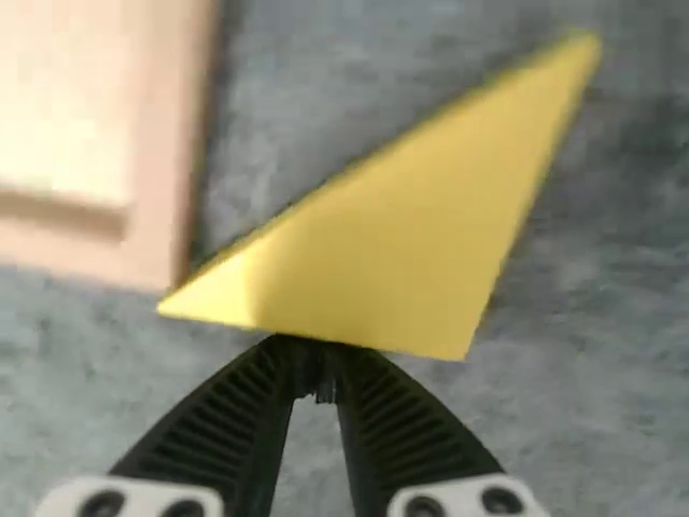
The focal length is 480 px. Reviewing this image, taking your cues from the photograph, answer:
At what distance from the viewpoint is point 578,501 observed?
14.7 centimetres

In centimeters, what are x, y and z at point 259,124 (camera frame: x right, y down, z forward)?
(-1.9, -2.7, 9.6)

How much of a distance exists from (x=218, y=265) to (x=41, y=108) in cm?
4.4

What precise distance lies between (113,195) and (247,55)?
0.132 ft

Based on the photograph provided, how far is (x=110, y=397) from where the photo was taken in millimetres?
130

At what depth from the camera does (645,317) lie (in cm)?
11.5

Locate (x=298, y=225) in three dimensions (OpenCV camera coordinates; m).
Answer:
(-0.011, -0.007, 0.098)

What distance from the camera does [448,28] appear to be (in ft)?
0.29

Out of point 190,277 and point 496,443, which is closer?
point 190,277

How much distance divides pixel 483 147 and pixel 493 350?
54mm

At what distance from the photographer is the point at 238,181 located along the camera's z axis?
10.1 centimetres

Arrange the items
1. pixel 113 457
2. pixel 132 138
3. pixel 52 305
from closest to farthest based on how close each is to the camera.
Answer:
pixel 132 138, pixel 52 305, pixel 113 457

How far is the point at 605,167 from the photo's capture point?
0.10 m

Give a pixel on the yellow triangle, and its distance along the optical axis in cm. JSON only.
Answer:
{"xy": [398, 248], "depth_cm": 10.0}

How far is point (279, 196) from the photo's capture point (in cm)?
10.3

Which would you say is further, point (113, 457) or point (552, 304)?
point (113, 457)

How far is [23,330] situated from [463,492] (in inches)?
4.32

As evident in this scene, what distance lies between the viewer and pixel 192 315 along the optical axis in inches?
4.28
